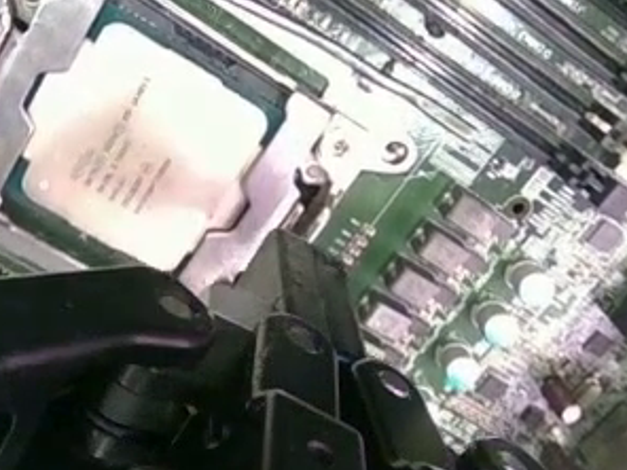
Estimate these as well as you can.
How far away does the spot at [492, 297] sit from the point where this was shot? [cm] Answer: Its depth is about 20.7 cm.
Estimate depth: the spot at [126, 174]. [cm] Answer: Close to 17.9 cm.
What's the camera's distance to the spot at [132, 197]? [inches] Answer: Approximately 7.1 in.
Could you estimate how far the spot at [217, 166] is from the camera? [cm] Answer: Its depth is about 18.1 cm.
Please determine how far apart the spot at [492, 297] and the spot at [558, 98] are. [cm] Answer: Around 4.9 cm.
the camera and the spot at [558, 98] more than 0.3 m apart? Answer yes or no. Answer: no
